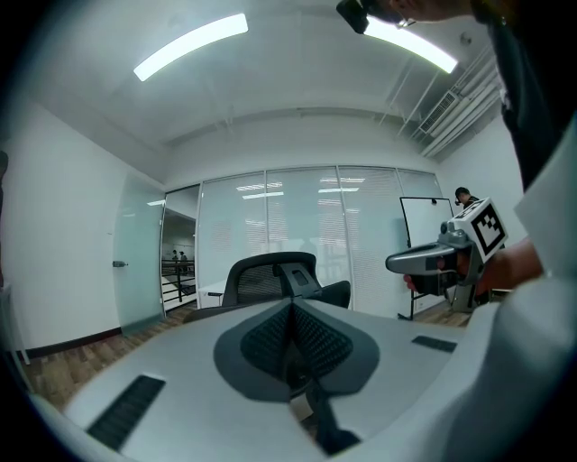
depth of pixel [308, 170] About 6.0 feet
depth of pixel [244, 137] About 6.6 feet
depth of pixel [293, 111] About 6.2 feet
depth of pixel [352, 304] About 5.1 feet
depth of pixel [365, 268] About 5.2 feet
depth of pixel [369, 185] About 5.8 feet
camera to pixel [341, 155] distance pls About 6.0 feet
